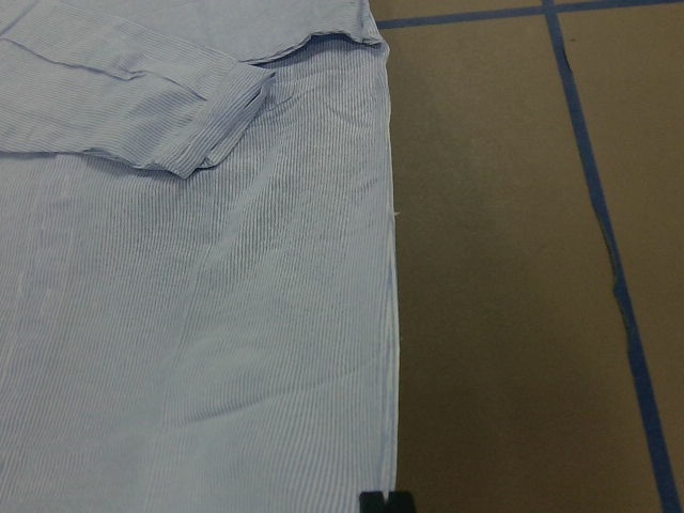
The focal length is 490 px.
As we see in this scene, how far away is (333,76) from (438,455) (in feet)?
0.973

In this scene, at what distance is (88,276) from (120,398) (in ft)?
0.310

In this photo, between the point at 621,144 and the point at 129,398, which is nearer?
the point at 129,398

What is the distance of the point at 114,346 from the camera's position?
0.329 meters

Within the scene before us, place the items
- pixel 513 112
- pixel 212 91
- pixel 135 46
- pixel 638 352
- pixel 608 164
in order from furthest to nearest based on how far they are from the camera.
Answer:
pixel 135 46
pixel 212 91
pixel 513 112
pixel 608 164
pixel 638 352

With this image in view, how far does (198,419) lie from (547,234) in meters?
0.257

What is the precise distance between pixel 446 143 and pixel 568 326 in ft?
0.518

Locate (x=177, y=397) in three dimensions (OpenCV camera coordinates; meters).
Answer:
(-0.103, 0.089, 0.308)

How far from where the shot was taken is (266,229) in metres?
0.349

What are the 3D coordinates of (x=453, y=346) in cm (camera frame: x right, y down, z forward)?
(7.0, 5.8, 31.3)

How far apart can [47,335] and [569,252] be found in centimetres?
35.8

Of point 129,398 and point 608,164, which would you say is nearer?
point 129,398

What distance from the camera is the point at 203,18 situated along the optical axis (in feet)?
1.465

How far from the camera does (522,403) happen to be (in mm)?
295

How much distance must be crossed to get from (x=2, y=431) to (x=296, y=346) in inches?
7.67

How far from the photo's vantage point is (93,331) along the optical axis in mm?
335

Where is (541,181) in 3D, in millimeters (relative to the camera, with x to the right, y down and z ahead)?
(142, -53, 355)

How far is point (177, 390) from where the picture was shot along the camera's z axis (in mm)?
310

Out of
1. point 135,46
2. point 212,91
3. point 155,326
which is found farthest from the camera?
point 135,46

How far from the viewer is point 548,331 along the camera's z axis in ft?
1.020

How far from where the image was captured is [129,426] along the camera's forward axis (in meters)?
0.306

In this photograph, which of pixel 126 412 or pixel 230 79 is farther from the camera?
pixel 230 79

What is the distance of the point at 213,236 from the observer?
354mm
